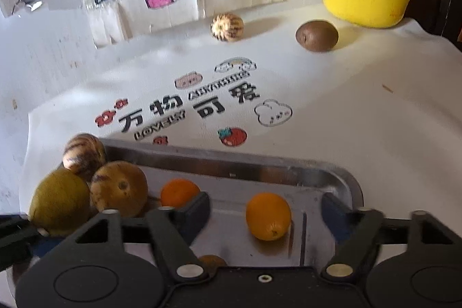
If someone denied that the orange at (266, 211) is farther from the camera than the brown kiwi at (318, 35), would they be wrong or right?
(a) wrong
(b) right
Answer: b
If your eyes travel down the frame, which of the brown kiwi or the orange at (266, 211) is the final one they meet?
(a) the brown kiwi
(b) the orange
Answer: b
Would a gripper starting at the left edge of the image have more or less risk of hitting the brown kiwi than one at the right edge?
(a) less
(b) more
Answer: a
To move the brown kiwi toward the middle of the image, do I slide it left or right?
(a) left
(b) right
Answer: a
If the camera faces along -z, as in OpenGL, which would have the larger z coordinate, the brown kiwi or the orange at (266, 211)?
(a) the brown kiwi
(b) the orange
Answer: b
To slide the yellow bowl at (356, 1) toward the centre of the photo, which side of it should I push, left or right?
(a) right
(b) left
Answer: a
